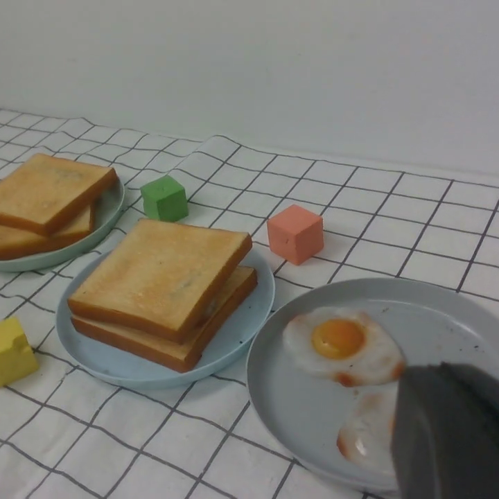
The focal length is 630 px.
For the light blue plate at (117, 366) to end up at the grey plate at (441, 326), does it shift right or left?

right

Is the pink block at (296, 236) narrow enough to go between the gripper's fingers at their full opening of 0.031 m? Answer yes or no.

no

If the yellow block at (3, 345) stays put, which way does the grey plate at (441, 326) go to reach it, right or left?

left

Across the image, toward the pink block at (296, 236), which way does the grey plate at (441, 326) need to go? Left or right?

left

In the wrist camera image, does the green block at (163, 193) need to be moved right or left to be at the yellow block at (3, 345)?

left

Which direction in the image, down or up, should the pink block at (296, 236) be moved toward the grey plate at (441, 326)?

down

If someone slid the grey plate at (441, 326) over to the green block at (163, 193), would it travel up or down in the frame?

up

